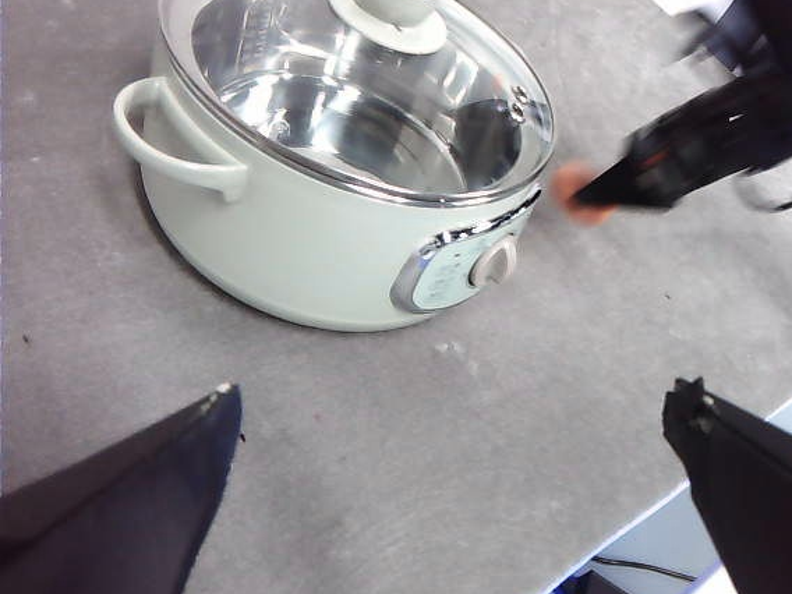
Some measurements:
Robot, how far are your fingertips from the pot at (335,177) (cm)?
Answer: My estimate: 19.3 cm.
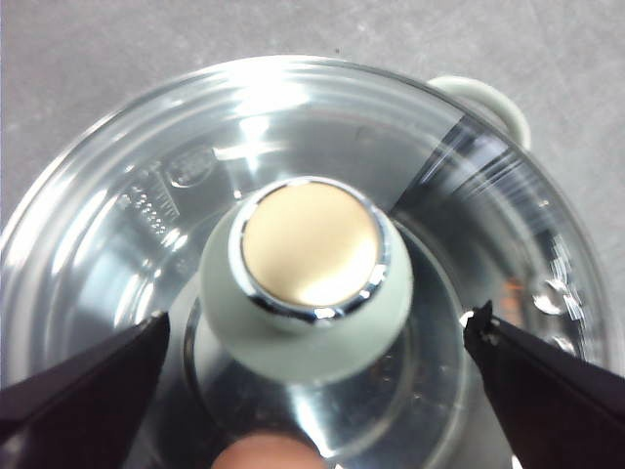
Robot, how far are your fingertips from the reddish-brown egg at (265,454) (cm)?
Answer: My estimate: 10.3 cm.
